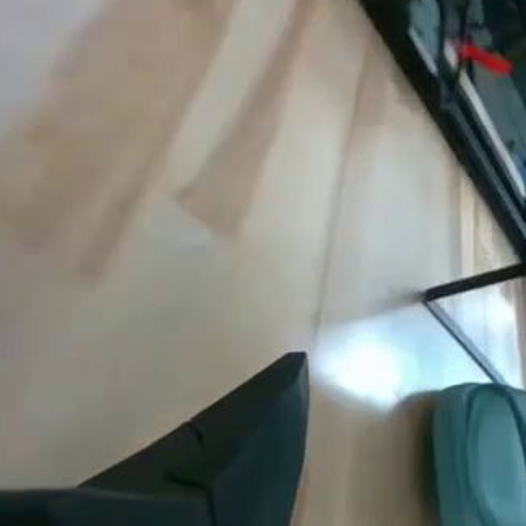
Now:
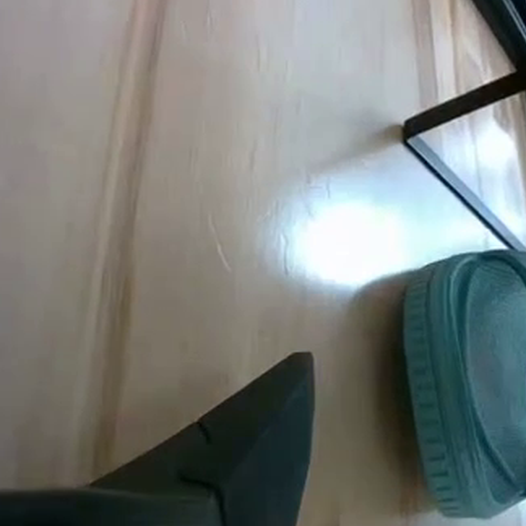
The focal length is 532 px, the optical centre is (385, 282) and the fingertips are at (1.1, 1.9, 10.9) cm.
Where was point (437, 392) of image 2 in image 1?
[455, 474]
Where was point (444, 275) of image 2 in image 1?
[458, 394]
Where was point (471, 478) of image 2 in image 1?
out of view
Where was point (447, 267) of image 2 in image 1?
[460, 389]
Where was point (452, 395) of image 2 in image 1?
[463, 477]
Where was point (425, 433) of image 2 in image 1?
[445, 503]
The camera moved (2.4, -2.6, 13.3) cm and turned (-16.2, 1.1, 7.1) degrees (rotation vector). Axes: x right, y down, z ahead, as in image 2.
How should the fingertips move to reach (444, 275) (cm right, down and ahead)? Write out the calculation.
Same point in image 1: (458, 394)
Lens distortion: small
With the camera's turn undone = (458, 394) rotated by (16.2, -1.1, -7.1) degrees = (450, 233)
Shift in y = 233 - 275 = -42 px
Pixels from centre = 233 - 282 = -49 px
Depth = (focal length · move down - pixels from centre · move ahead) / shift = (532 · (-2.6) - (-49) · 13.3) / (-42) = (-1383.2 - (-651.7)) / (-42) = -731.5 / (-42) = 17.4 cm
Right of the camera = (x - centre x) · depth / focal length = (444 - 385) · 17.4 / 532 = 1.9 cm
Down from the camera = (y - centre y) · depth / focal length = (275 - 282) · 17.4 / 532 = -0.2 cm
From the fingertips = (right, down, depth) - fingertips = (1.9, -0.2, 17.4) - (1.1, 1.9, 10.9) = (0.8, -2.1, 6.5) cm
Between the fingers? no
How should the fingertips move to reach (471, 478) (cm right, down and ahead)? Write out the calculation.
Same point in image 1: out of view, so can't triangulate
Depth ≈ 16.0 cm
Right of the camera = (x - centre x) · depth / focal length = (471 - 385) · 16.0 / 532 = 2.6 cm
Down from the camera = (y - centre y) · depth / focal length = (478 - 282) · 16.0 / 532 = 5.9 cm
From the fingertips = (right, down, depth) - fingertips = (2.6, 5.9, 16.0) - (1.1, 1.9, 10.9) = (1.5, 4.0, 5.1) cm
Between the fingers? no
